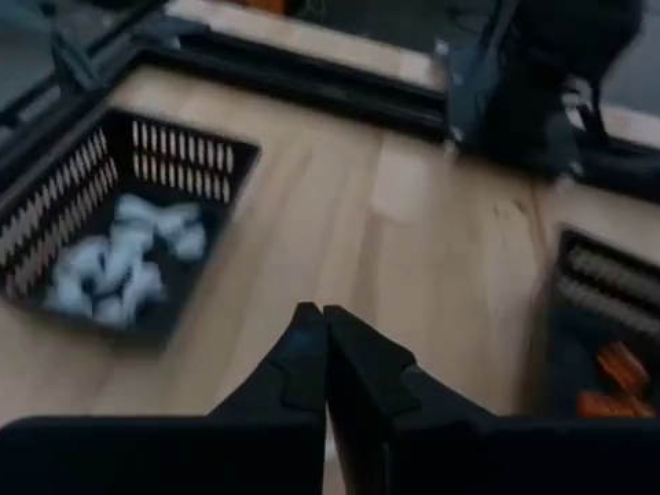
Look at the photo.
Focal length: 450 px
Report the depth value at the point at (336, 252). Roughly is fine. Roughly 0.31 meters.
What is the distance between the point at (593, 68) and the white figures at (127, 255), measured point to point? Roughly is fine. The distance is about 0.37 meters.
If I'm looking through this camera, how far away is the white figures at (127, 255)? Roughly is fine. Roughly 0.26 meters from the viewpoint.
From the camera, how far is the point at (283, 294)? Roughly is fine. Estimated at 0.28 meters.
